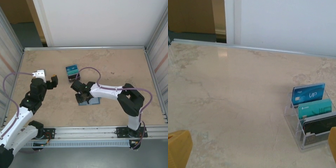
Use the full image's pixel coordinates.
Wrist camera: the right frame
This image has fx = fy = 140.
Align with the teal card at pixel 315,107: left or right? right
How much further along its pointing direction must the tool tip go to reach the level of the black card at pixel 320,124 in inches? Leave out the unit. 6.4
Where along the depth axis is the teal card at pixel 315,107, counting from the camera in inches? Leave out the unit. 12.5
